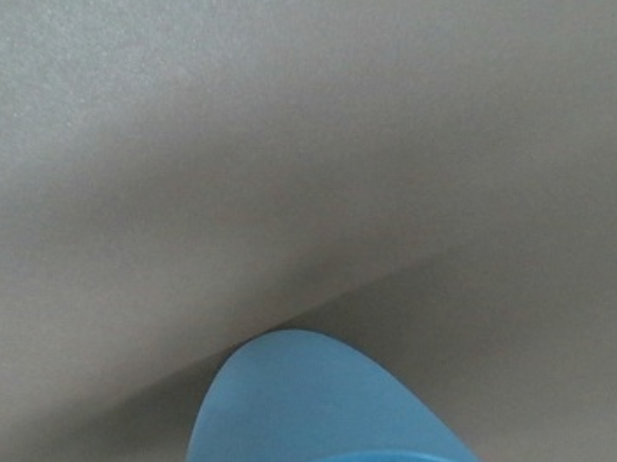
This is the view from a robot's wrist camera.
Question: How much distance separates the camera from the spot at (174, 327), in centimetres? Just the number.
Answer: 21.6

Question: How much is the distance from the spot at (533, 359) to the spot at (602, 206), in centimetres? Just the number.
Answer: 5.6

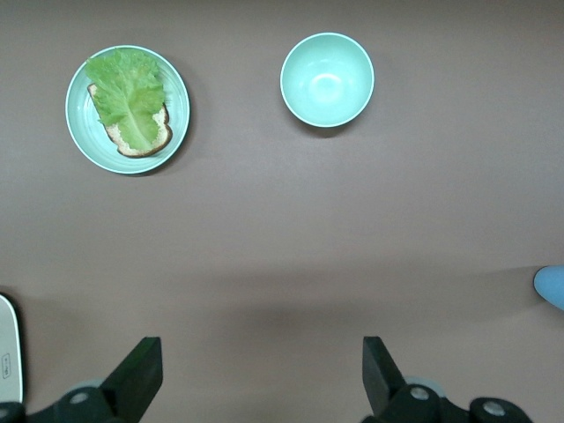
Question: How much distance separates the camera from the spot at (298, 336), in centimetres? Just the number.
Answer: 56.9

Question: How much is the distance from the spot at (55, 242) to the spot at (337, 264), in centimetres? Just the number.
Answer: 47.6

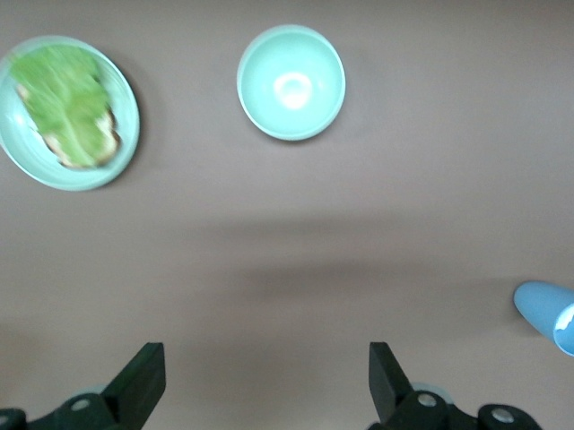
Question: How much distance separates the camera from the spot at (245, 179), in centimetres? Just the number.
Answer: 50.4

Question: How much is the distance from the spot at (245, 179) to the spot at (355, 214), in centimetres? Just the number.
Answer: 16.9

